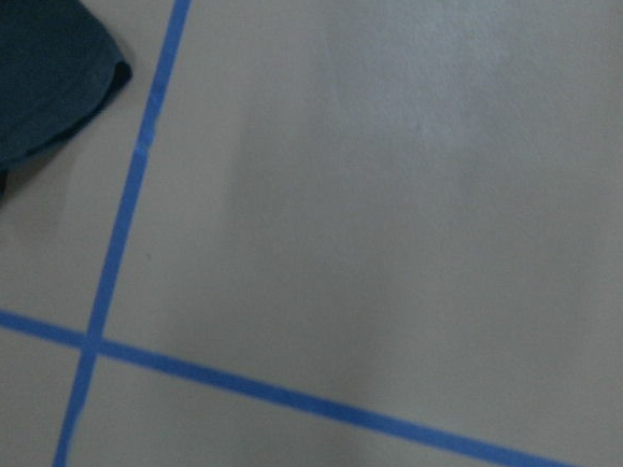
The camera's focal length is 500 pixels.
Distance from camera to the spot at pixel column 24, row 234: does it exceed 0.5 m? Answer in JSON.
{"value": false}

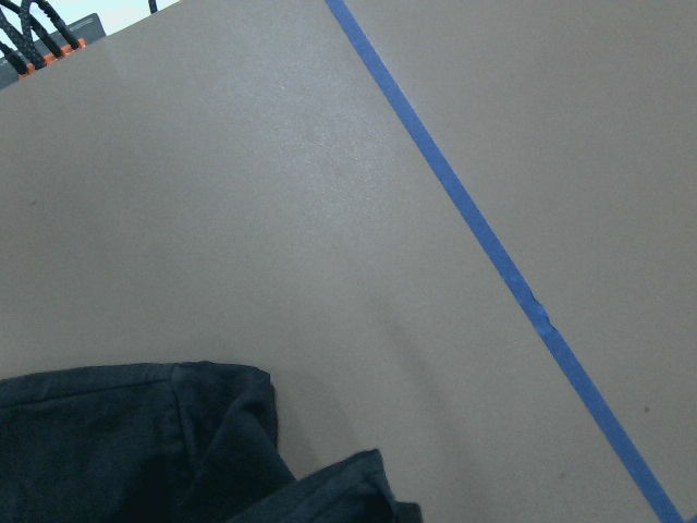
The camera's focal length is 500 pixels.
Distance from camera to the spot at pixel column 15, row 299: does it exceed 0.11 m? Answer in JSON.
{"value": true}

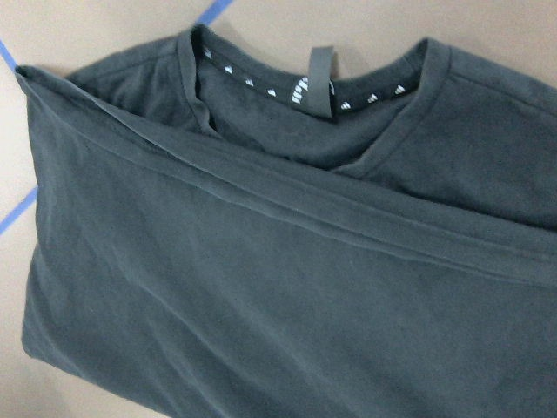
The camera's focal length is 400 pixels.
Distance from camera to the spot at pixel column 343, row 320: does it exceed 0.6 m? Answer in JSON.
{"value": false}

